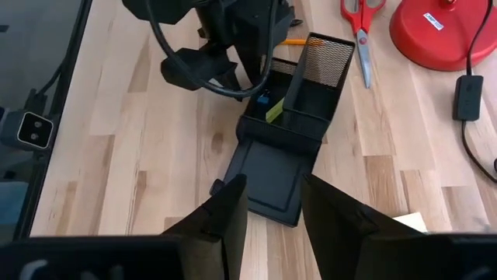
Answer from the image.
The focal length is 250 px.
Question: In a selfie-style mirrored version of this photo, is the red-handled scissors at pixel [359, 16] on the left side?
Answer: yes

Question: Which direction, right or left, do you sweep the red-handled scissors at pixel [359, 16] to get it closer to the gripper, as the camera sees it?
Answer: left

